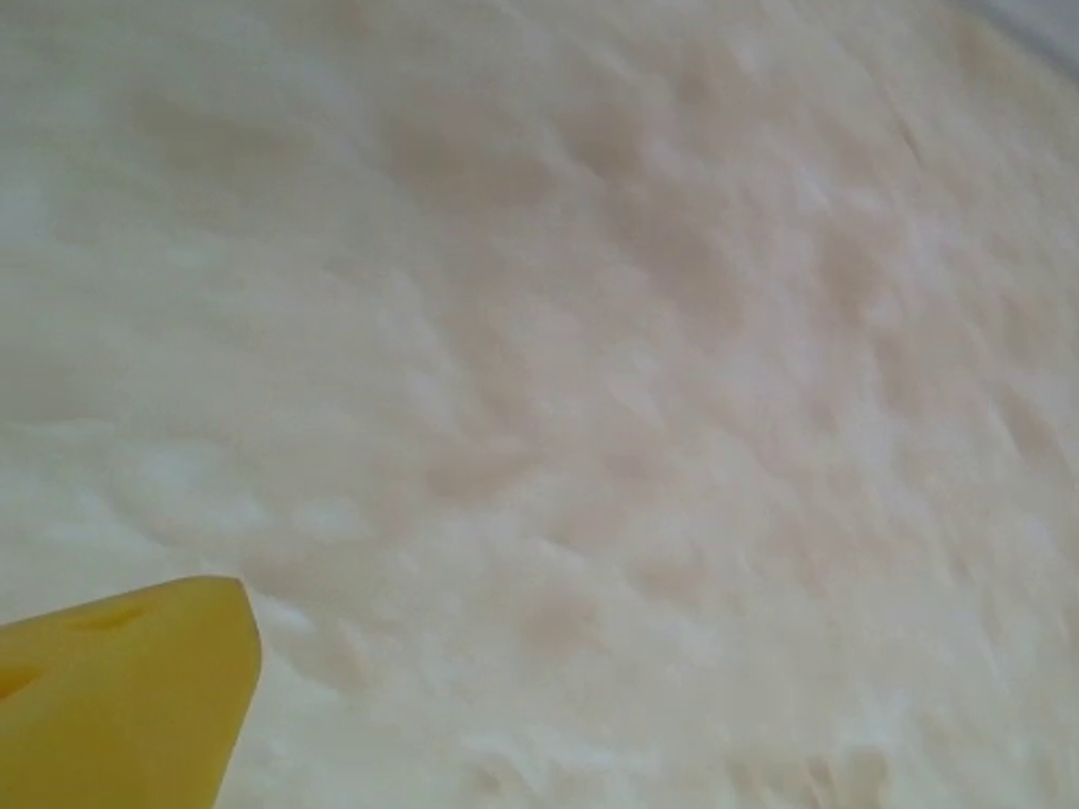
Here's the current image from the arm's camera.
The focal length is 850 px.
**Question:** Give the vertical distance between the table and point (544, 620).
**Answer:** It's 0.0 centimeters up.

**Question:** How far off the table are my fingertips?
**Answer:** I'd estimate 20.2 centimeters.

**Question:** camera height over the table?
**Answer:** It's 29.0 centimeters up.

